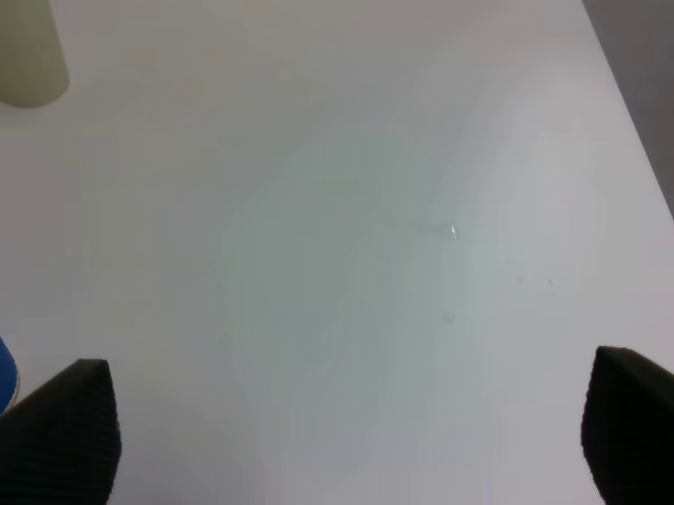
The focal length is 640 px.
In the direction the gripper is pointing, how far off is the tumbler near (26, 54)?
35.8 centimeters along the approach axis.
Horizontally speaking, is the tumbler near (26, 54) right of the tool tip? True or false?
False
